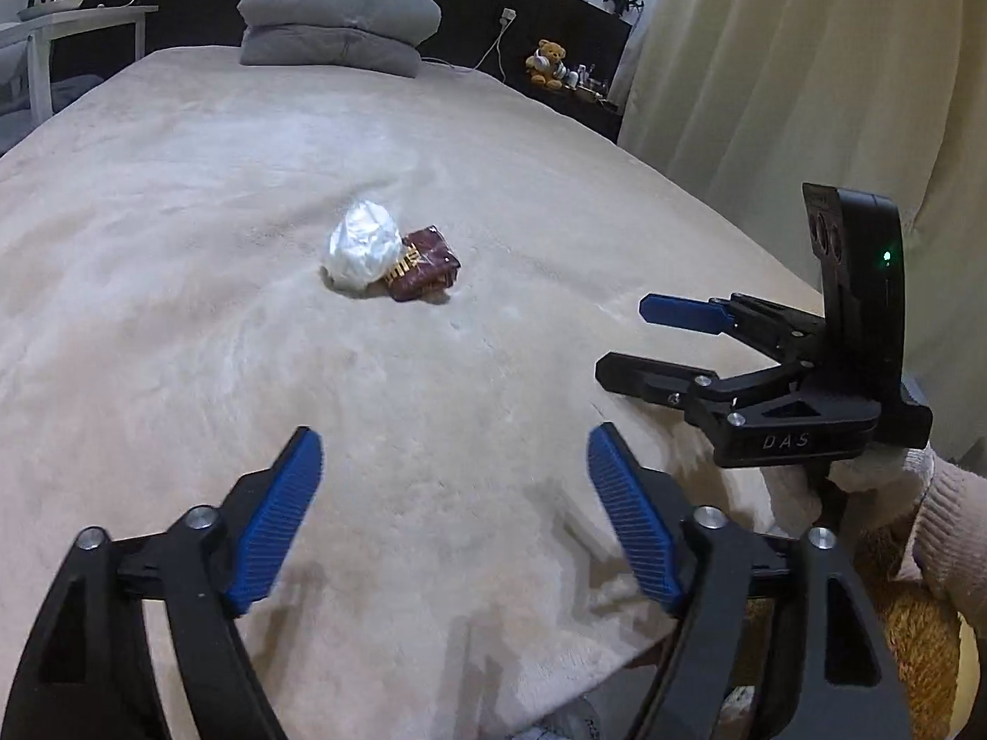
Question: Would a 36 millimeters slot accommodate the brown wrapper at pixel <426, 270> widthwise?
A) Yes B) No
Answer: B

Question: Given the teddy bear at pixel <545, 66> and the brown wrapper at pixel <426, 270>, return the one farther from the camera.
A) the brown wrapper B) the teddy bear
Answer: B

